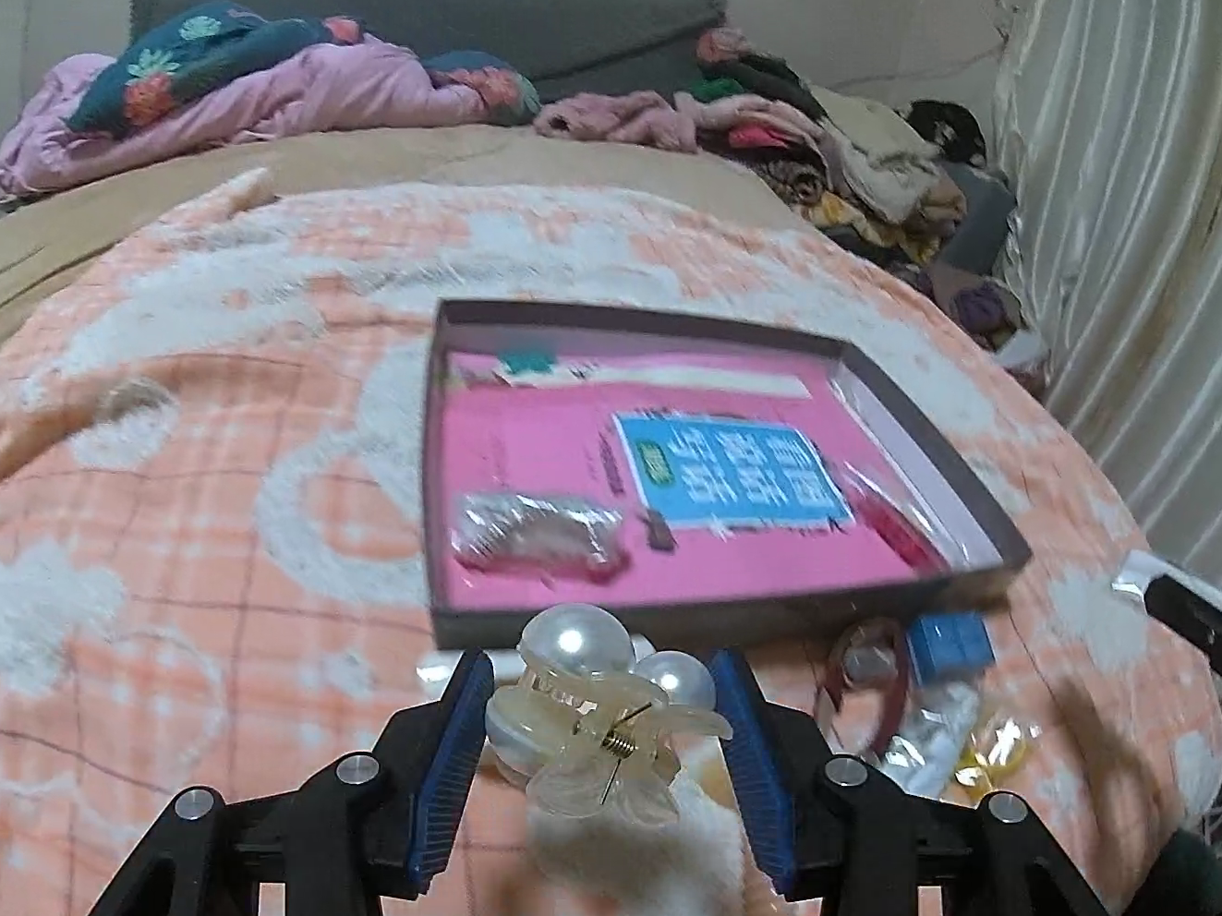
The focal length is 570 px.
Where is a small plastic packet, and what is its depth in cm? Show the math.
Pixel: (504, 531)
Edges: (453, 527), (620, 540)
Size in the image = sqrt((620 - 453)^2 + (540 - 527)^2) = 168 px
Physical size: about 6.7 cm
Distance from the camera = focal length * physical size / size in the image = 570 * 6.7 / 168 = 22.7 cm
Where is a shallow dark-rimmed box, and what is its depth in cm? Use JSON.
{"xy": [473, 331], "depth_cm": 33.1}
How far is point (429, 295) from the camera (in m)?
0.39
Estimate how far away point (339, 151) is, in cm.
81.7
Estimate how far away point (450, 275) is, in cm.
41.2
